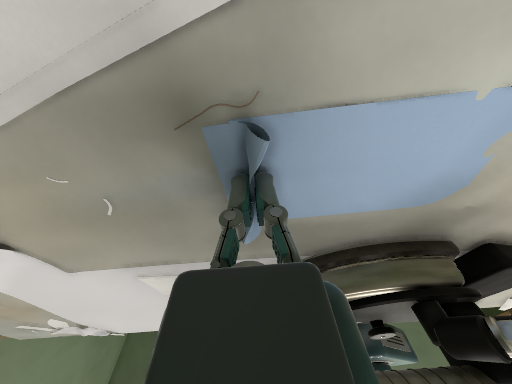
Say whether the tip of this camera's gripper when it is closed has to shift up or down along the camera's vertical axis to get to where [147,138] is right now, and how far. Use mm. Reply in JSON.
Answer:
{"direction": "up", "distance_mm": 32}

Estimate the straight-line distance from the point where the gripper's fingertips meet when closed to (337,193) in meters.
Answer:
0.068

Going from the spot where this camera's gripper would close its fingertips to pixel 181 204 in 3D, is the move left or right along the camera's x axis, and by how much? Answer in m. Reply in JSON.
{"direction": "left", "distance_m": 0.057}

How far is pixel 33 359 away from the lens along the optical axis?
1703 millimetres

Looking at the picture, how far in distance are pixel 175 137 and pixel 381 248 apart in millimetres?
208

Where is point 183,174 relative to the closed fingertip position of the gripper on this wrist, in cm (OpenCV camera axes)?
(-4.8, -1.2, 0.5)

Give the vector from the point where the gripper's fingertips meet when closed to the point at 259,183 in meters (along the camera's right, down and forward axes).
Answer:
(0.004, -0.005, -0.007)

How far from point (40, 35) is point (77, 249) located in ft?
0.590

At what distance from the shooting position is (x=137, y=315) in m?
0.311

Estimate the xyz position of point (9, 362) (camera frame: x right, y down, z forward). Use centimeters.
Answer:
(-209.1, 144.6, 154.8)

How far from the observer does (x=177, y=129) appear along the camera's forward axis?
4.12 inches

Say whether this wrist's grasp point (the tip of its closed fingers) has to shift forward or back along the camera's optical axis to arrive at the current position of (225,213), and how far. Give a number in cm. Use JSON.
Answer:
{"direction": "back", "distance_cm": 2.5}

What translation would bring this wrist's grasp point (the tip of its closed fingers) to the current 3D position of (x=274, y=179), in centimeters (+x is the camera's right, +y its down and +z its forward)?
(1.5, -0.9, 1.0)

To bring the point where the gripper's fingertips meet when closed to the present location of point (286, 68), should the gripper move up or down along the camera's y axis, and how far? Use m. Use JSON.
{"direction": "up", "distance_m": 0.059}

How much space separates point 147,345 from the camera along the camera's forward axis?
106.54 inches

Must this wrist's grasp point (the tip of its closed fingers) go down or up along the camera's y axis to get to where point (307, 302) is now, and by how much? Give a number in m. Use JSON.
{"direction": "down", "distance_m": 0.020}

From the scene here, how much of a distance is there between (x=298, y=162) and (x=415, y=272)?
16.2cm

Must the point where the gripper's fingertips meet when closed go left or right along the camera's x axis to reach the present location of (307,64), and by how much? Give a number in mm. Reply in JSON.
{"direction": "right", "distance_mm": 26}

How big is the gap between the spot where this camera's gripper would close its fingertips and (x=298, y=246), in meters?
0.101

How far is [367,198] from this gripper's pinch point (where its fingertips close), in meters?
0.095
